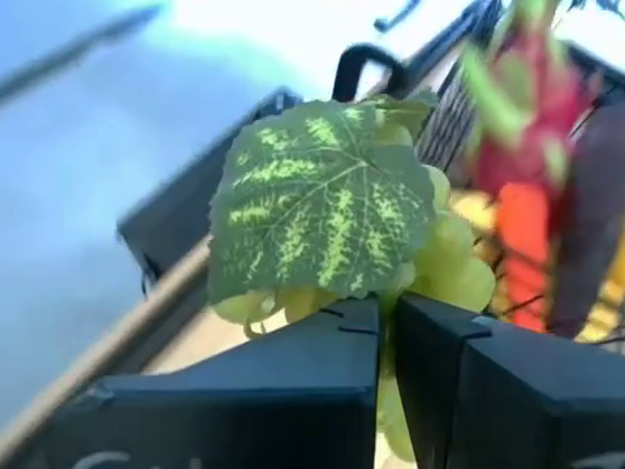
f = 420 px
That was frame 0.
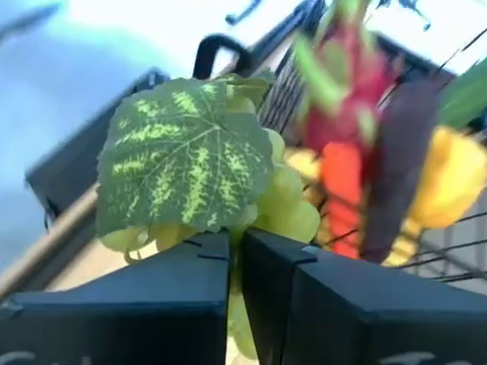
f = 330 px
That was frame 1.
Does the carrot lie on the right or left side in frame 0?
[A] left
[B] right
B
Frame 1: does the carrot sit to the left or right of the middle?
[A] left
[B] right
B
